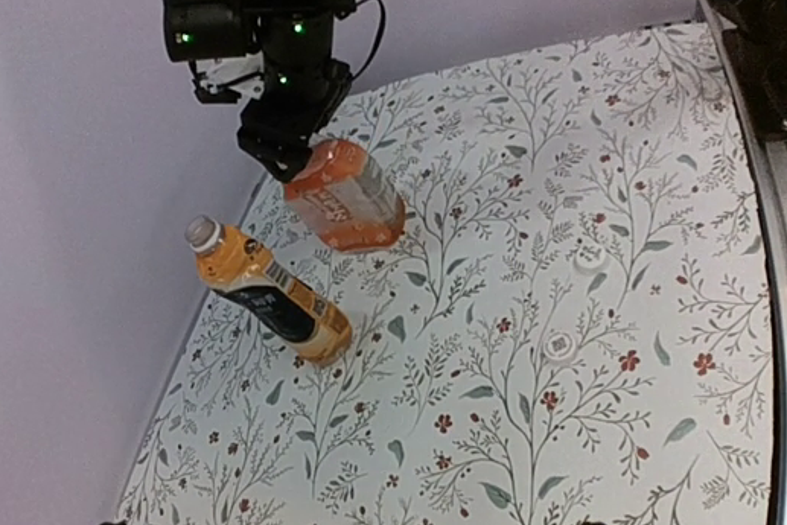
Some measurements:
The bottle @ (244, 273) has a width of 2.1 inches.
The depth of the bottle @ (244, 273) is 17.1 inches.
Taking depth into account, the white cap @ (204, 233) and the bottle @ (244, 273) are 1.9 inches apart.
